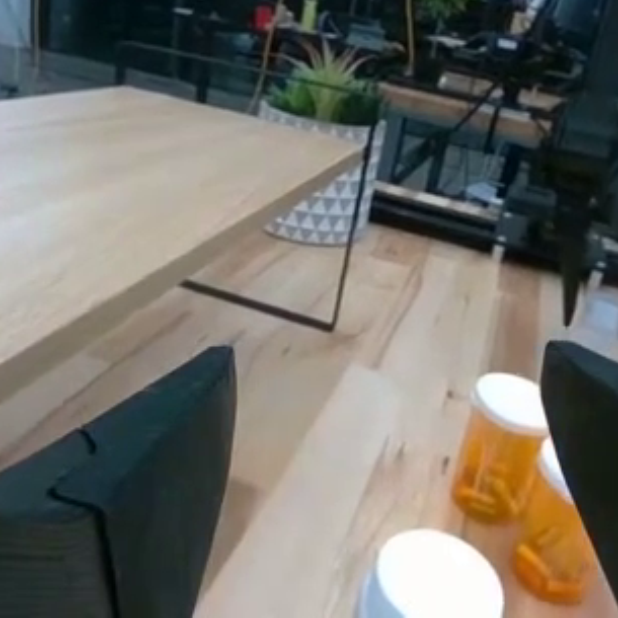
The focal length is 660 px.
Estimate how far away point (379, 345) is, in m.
0.502
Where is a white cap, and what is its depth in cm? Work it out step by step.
Location: (432, 578)
Edges: (369, 573), (495, 573)
Apparent size = 495 - 369 = 126 px
Actual size ≈ 3.9 cm
Distance from the camera = focal length × actual size / apparent size = 660 × 3.9 / 126 = 20.4 cm
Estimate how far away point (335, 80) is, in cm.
64.7
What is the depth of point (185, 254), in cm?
23.0
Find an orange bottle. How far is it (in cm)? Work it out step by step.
Location: (505, 436)
Edges: (486, 522), (516, 377)
Apparent size = √((516 - 486)² + (522 - 377)²) = 148 px
Actual size ≈ 7.7 cm
Distance from the camera = focal length × actual size / apparent size = 660 × 7.7 / 148 = 34.3 cm
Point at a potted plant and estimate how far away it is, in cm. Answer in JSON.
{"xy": [325, 102], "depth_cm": 64.7}
